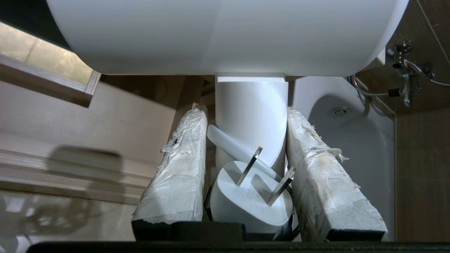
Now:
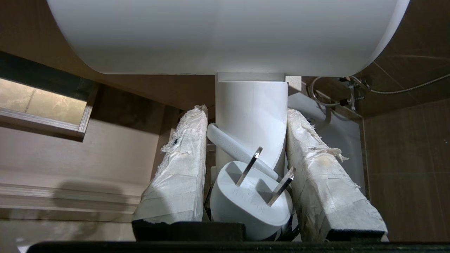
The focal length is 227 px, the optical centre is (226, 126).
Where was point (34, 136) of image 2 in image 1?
[32, 94]
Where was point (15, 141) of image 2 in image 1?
[9, 97]
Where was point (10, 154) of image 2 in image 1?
[1, 112]
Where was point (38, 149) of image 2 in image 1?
[36, 110]
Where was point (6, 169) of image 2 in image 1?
out of view
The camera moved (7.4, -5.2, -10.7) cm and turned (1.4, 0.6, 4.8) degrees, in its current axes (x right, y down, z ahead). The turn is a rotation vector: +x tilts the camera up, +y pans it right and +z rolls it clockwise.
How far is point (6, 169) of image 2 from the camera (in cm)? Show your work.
Match in image 1: out of view, so can't triangulate
Depth by eye ≈ 57.3 cm
